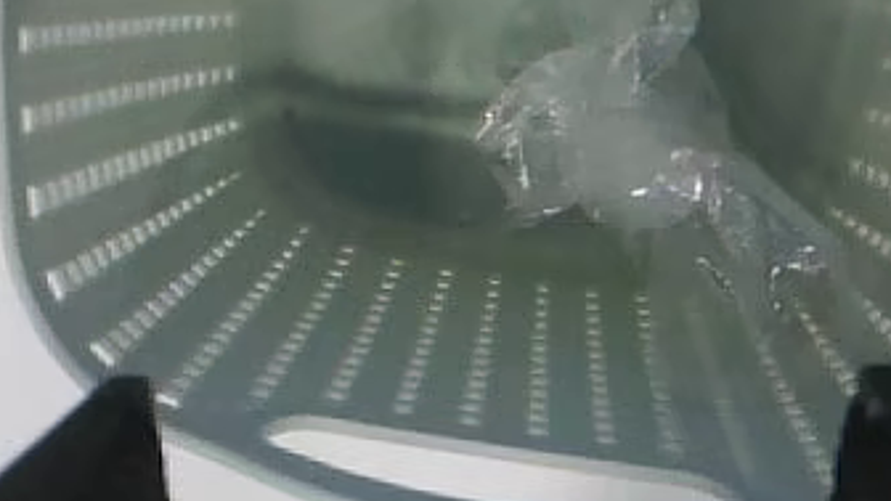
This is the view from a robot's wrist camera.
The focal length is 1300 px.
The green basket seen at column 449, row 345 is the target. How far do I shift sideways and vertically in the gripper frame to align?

0.6 cm to the left, 5.6 cm down

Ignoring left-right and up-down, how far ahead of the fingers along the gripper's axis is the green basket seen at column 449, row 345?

9.5 cm

